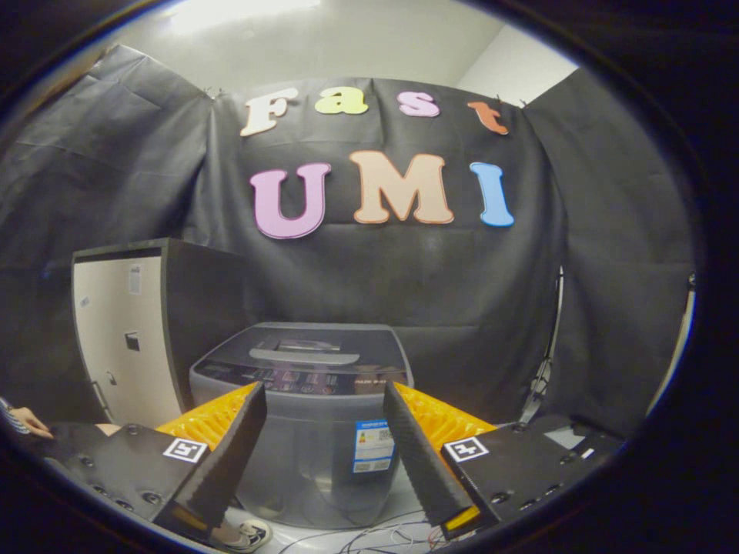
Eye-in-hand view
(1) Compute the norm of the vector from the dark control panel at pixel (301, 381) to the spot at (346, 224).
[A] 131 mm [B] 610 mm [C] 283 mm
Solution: B
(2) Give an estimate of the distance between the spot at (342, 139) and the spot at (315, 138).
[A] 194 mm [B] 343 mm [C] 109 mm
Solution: C
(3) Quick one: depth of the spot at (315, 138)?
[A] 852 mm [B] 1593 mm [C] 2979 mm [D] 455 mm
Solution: A
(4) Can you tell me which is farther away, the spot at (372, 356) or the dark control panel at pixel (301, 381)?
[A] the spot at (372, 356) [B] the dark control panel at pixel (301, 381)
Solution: A
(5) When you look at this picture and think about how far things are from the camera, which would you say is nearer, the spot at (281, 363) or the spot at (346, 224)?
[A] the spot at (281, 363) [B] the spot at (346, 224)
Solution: A
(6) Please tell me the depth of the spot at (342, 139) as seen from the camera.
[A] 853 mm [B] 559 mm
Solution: A
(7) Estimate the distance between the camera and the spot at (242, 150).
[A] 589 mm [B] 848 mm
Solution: B
